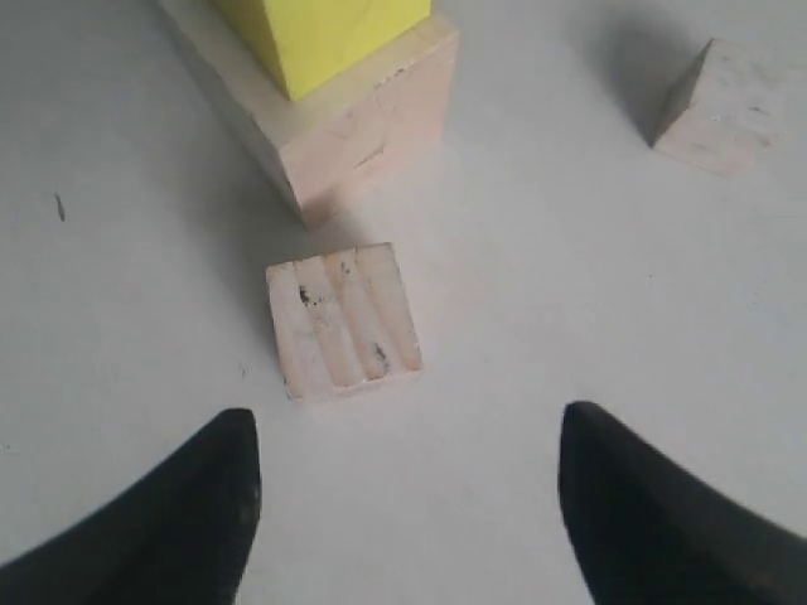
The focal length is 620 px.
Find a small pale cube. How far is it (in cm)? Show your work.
Position in the image: (724, 112)
Opposite edges: (672, 89), (783, 129)
Apparent span = √((783 − 672)² + (129 − 89)²) = 118 px
Actual span ≈ 5.3 cm
Depth = focal length × actual span / apparent span = 620 × 5.3 / 118 = 27.8 cm
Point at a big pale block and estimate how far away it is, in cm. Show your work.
Position in the image: (341, 308)
Opposite edges: (327, 255), (357, 390)
Apparent span = √((357 − 327)² + (390 − 255)²) = 138 px
Actual span ≈ 5.2 cm
Depth = focal length × actual span / apparent span = 620 × 5.2 / 138 = 23.4 cm
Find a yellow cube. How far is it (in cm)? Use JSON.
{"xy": [304, 40], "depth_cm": 18.9}
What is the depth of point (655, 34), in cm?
32.0
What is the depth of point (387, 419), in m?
0.265
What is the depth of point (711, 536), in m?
0.073
